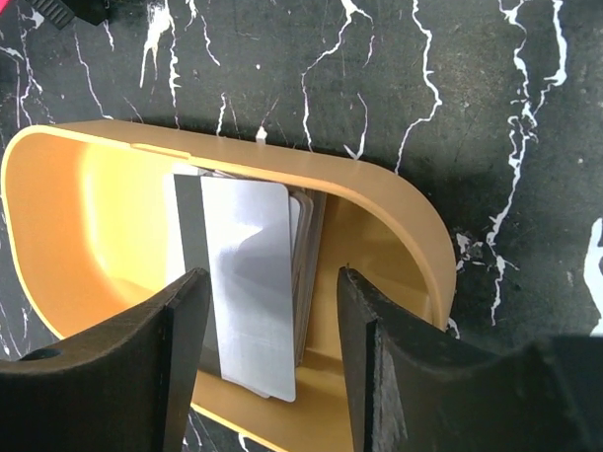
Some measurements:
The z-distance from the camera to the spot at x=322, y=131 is 6.1 inches.
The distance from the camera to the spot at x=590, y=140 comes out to 4.7 inches.
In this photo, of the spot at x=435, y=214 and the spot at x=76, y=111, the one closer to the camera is the spot at x=435, y=214.
